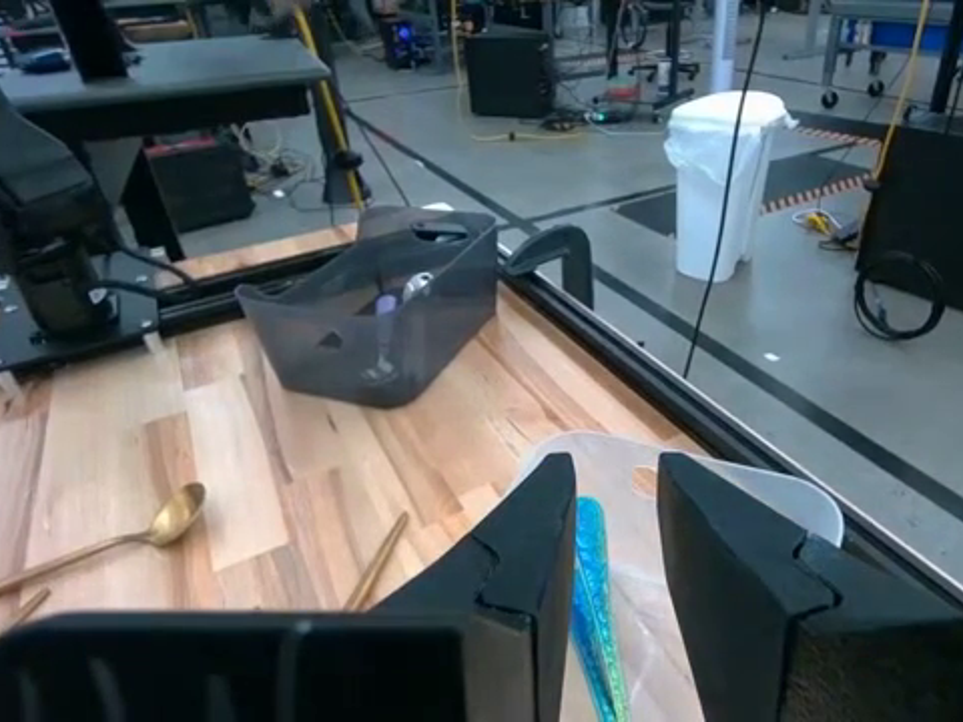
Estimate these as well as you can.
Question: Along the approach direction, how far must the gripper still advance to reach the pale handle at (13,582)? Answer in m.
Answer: About 0.194 m.

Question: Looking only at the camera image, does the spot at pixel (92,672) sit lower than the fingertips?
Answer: Yes.

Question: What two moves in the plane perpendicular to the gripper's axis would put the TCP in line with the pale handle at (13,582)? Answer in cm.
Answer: Shift 31.6 cm left and 18.2 cm down.

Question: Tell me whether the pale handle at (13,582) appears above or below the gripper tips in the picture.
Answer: In the picture, the pale handle at (13,582) is below the gripper tips.

